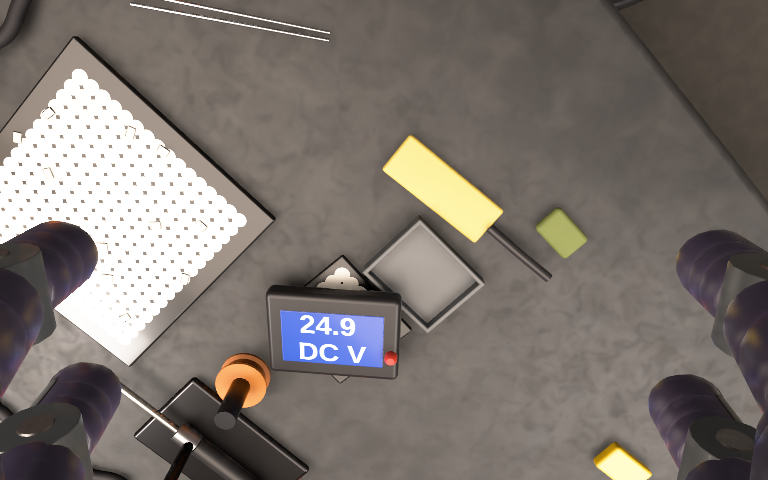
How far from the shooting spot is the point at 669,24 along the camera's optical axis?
1270 mm

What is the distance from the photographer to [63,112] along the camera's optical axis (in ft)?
2.02

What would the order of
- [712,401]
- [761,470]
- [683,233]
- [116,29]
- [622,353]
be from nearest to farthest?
1. [761,470]
2. [712,401]
3. [116,29]
4. [683,233]
5. [622,353]

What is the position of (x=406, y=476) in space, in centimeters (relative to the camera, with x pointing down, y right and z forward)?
(35.2, 3.3, 79.0)

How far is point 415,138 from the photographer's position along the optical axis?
624 millimetres

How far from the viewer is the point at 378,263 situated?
67.3cm

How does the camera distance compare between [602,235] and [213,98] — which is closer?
[213,98]

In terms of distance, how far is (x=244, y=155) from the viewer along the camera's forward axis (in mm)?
639

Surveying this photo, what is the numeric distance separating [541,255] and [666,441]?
1.794ft

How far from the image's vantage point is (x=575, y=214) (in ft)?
2.16

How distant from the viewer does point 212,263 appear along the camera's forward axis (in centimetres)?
67.3

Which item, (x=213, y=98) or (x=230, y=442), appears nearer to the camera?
(x=213, y=98)

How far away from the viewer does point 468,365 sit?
729 millimetres

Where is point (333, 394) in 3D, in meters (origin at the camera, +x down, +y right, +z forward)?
(0.217, -0.071, 0.746)

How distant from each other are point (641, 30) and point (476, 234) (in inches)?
36.89

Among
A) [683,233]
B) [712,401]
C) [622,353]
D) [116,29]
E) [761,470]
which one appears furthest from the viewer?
[622,353]

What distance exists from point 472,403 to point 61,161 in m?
0.61

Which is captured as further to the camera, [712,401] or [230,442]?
[230,442]

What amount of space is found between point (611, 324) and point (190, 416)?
59.1 cm

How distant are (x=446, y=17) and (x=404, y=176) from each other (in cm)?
18.2

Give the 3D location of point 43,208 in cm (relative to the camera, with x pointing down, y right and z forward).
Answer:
(-3.9, -41.8, 65.2)

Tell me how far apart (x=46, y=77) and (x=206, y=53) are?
183mm

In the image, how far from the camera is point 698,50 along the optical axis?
4.226ft
